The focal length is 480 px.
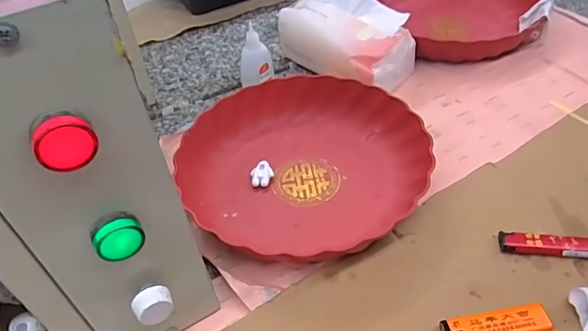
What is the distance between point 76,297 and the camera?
308 millimetres

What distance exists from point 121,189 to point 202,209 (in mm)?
187

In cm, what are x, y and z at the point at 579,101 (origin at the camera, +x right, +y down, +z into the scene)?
(32.8, -7.4, 54.4)

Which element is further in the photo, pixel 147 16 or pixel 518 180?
pixel 147 16

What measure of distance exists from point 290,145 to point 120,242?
0.292 meters

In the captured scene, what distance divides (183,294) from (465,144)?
0.340 meters

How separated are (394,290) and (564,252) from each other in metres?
0.150

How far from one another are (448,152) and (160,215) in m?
0.334

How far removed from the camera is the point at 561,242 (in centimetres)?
40.7

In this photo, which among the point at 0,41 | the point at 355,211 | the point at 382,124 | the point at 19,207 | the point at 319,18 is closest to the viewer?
the point at 0,41

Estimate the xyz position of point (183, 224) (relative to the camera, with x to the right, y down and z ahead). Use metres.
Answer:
(-0.072, 0.038, 0.316)

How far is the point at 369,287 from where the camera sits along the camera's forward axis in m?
0.401

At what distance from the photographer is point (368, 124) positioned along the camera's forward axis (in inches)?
21.60

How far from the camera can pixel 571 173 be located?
0.473 m

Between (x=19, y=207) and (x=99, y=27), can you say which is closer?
(x=99, y=27)

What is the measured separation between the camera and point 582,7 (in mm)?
723

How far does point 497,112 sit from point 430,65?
112 mm

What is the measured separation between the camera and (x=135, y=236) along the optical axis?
0.284m

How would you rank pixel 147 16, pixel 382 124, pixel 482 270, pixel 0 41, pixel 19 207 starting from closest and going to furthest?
pixel 0 41 → pixel 19 207 → pixel 482 270 → pixel 382 124 → pixel 147 16

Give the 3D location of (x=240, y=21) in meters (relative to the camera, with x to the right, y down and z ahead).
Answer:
(-0.085, -0.231, 0.767)

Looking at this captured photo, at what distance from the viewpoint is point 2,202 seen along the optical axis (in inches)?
9.49

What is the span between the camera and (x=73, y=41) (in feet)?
0.704

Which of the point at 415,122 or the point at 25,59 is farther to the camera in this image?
the point at 415,122
